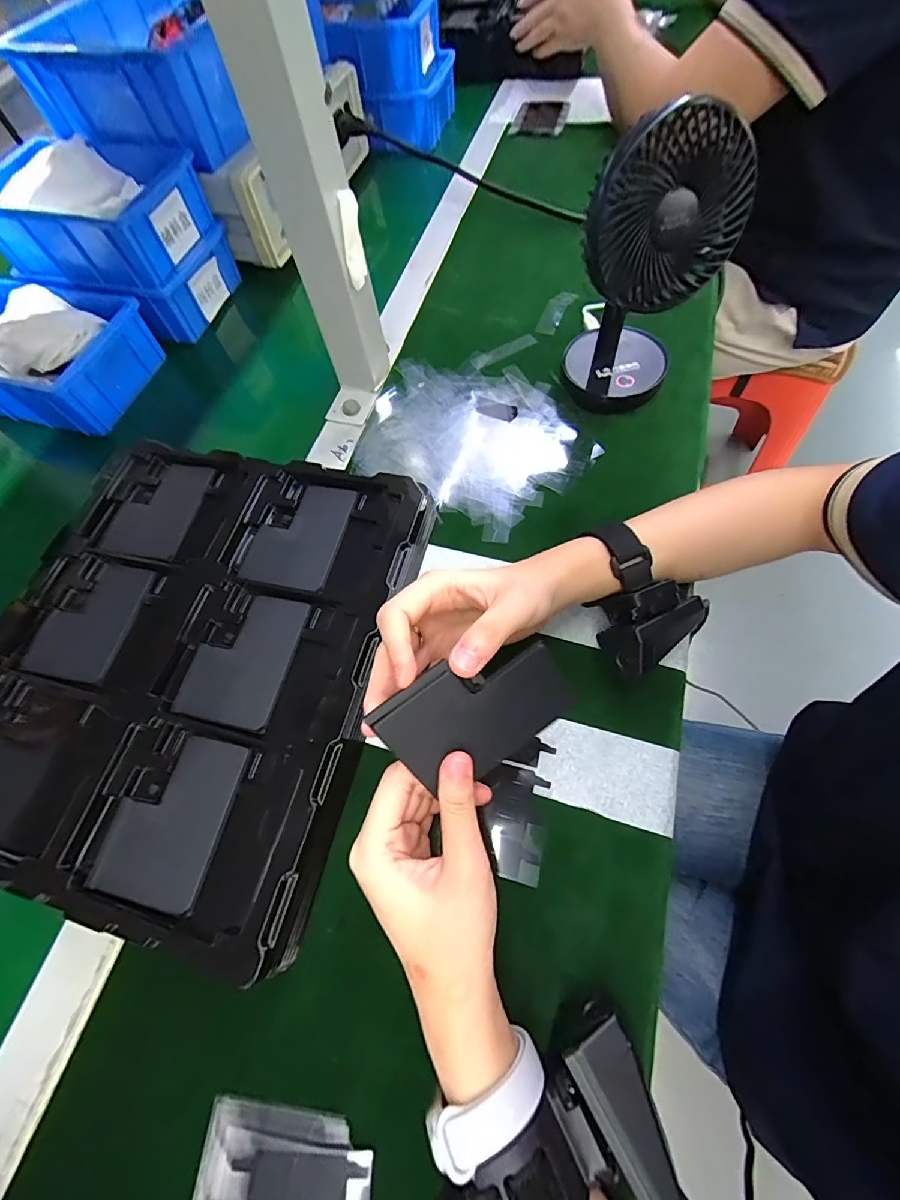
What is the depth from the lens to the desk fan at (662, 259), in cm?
35.6
